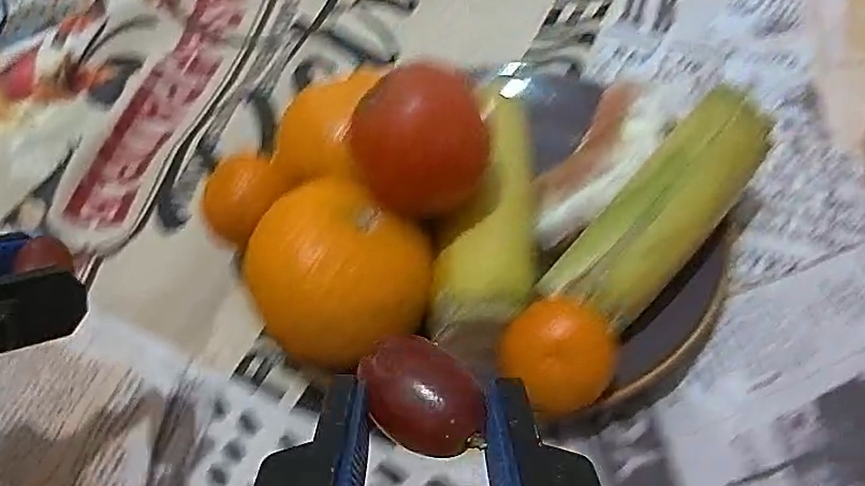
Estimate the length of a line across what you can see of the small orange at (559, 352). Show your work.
True size ≈ 3.4 cm
Endpoints: (520, 313), (601, 394)
Apparent size = √((601 - 520)² + (394 - 313)²) = 115 px
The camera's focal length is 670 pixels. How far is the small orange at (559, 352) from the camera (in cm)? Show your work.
Depth = focal length × true size / apparent size = 670 × 3.4 / 115 = 19.8 cm
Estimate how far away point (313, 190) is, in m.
0.22
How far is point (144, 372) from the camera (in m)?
0.24
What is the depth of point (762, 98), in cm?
30.3
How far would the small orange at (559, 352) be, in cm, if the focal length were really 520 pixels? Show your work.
Depth = focal length × true size / apparent size = 520 × 3.4 / 115 = 15.4 cm
